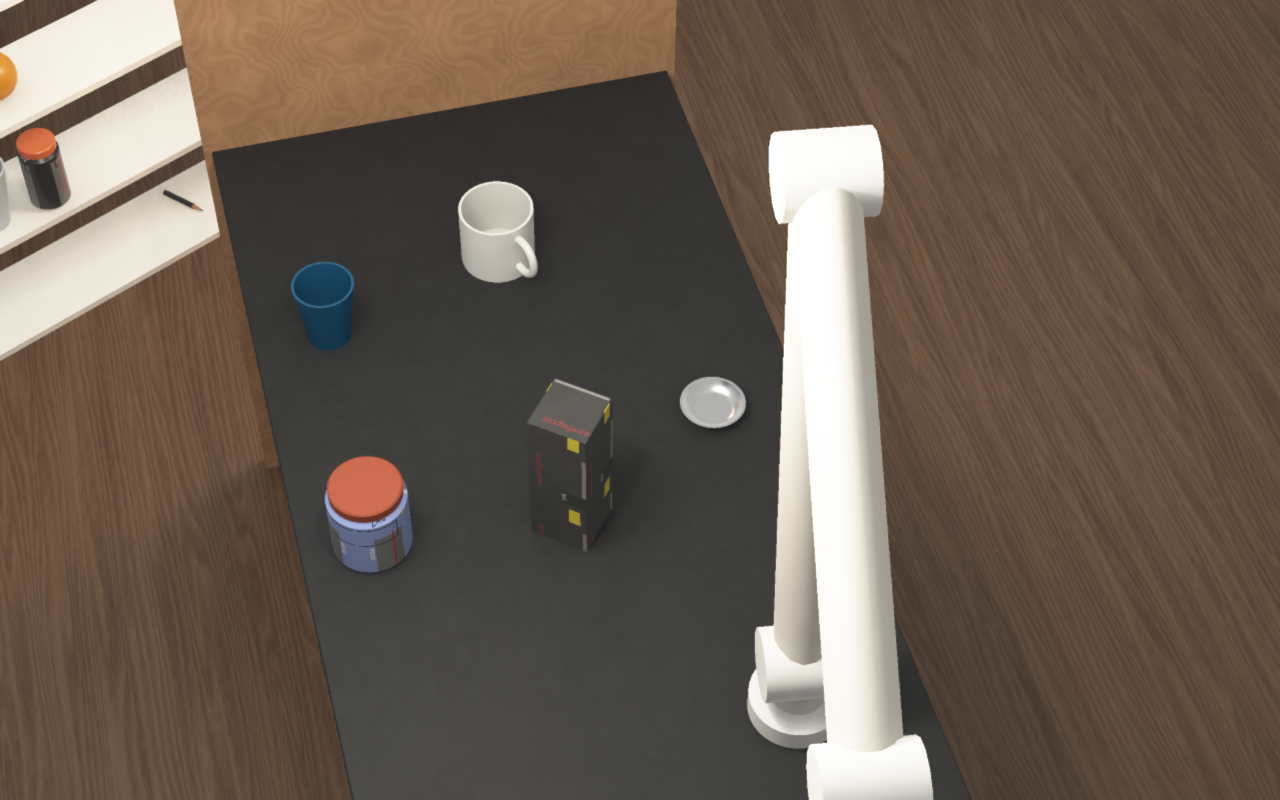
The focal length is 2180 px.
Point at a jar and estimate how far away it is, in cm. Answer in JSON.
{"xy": [368, 514], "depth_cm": 232.7}
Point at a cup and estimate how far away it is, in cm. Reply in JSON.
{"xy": [325, 303], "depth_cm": 262.2}
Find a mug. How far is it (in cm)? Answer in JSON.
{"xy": [497, 232], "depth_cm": 273.3}
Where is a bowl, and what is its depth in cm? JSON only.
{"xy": [712, 402], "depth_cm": 256.3}
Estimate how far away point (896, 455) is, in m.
3.37
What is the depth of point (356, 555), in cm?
237.9
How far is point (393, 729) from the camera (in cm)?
228.2
